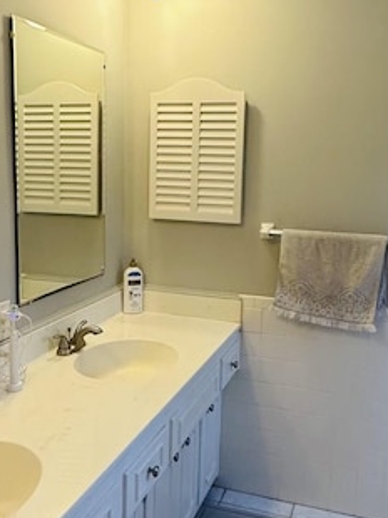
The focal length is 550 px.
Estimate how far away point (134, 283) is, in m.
2.529
